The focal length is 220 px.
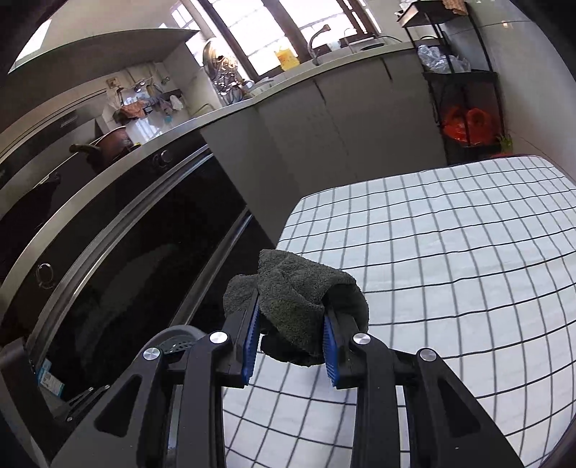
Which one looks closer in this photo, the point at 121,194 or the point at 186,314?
the point at 121,194

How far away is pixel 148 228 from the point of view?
0.497 meters

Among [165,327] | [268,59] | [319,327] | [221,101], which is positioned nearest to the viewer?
[319,327]

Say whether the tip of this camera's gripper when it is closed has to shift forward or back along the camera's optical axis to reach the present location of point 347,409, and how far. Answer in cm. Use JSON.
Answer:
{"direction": "forward", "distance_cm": 4.0}

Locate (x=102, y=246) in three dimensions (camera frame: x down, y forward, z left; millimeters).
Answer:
(3, 378, 435)

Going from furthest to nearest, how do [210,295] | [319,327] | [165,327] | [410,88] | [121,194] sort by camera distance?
[410,88] > [210,295] > [165,327] > [121,194] > [319,327]

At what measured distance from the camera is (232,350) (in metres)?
0.073

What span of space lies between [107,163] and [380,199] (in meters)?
0.823

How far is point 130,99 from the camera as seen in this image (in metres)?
0.851

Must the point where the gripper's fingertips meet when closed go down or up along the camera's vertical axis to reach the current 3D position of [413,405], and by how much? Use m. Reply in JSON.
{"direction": "down", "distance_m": 0.018}

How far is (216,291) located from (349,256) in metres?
0.490

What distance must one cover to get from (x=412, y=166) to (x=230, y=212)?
951mm

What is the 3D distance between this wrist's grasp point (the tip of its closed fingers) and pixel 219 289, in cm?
61.1

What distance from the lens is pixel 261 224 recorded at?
93.8 cm

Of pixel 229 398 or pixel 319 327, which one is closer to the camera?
pixel 319 327

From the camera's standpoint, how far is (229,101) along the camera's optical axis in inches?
50.03

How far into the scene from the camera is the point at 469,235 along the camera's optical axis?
0.237m

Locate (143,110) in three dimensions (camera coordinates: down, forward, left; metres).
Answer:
(-0.806, 0.919, 0.870)

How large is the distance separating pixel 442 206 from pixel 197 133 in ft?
2.524

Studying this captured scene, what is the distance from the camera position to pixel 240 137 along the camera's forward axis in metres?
0.888

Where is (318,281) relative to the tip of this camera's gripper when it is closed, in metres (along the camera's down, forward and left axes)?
(-0.019, -0.024, -0.013)

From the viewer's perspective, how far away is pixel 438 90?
0.657m

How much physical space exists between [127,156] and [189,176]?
0.231 m

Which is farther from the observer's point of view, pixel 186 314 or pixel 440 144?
pixel 440 144

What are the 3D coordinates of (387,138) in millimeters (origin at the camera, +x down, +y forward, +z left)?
(-544, 951, -496)

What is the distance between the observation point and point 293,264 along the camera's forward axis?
118mm

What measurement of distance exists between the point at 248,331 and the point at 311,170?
4.067ft
